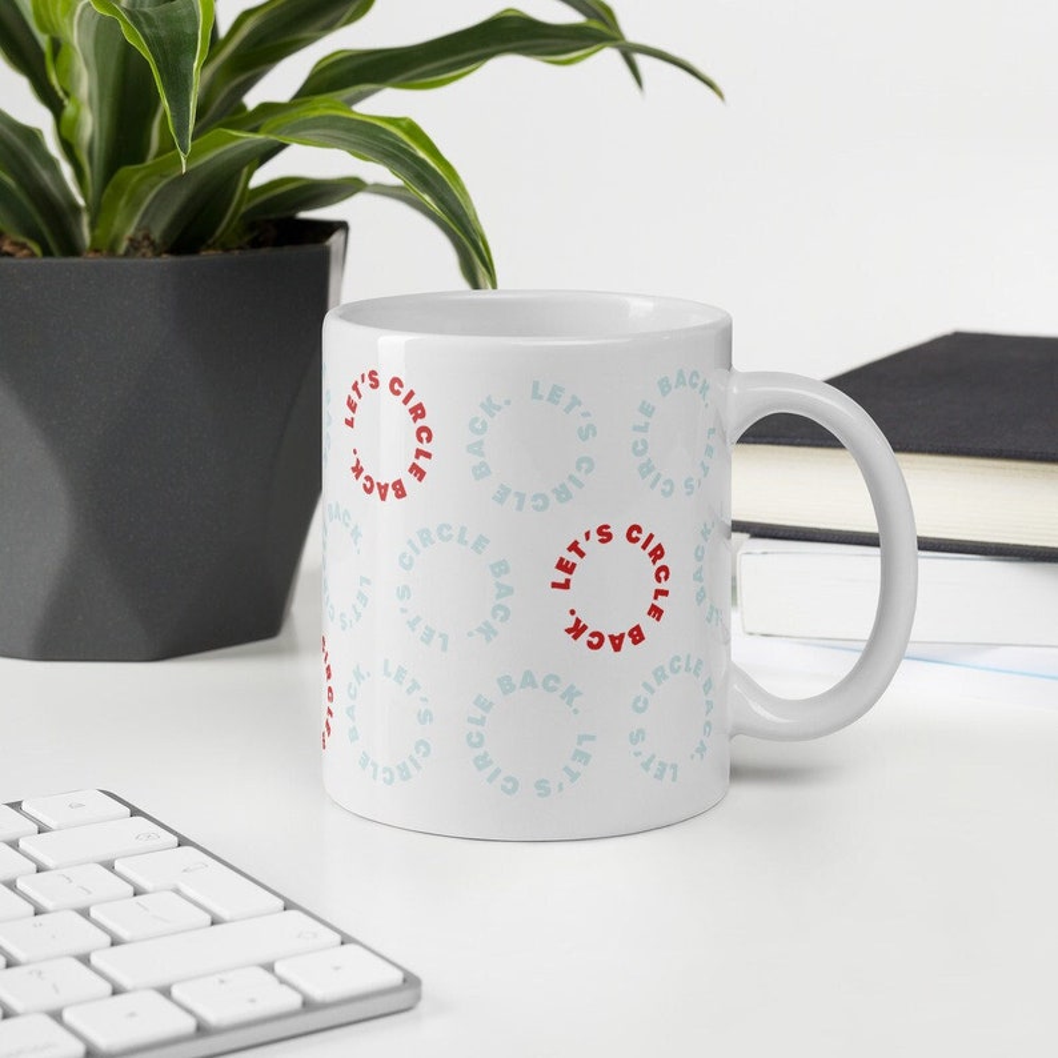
Depth reading at the mug rim at (468, 329)? [cm] 57.8 centimetres
What's the camera's distance to the plant leaf at (468, 55)? [cm] 65.1 centimetres
Which is closer to where the photo was taken from, the point at (175, 280) or the point at (380, 608)? The point at (380, 608)
At what distance from the camera does the coffee mug at (554, 562) appear? [cm] 51.8 centimetres
depth from camera for the mug handle at (893, 557)
[cm] 54.5 centimetres
